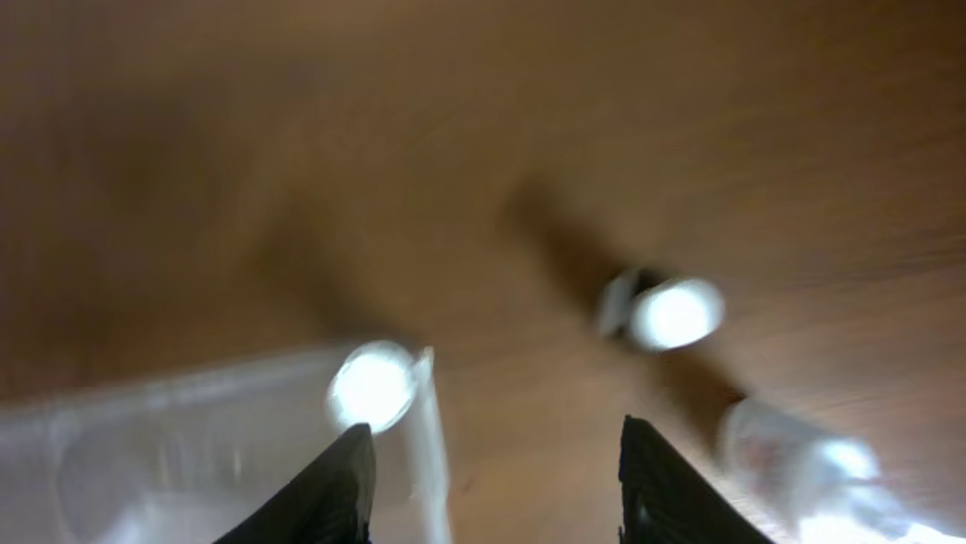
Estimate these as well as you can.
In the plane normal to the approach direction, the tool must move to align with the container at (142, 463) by 25.0 centimeters to the left and 20.8 centimeters down.
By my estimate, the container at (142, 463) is 35.9 centimeters from the camera.
